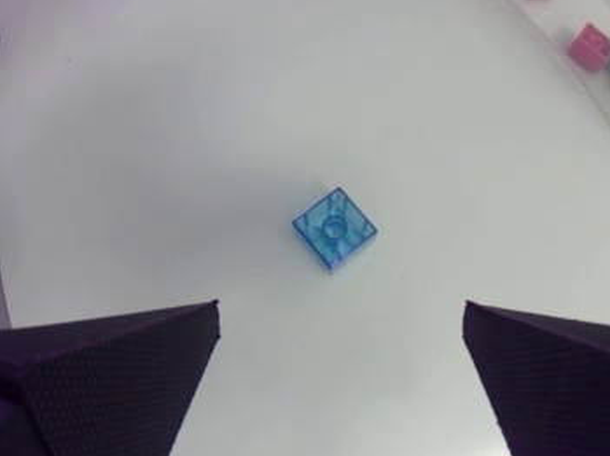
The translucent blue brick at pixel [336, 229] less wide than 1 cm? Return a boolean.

false

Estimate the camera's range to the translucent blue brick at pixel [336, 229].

about 8.1 in

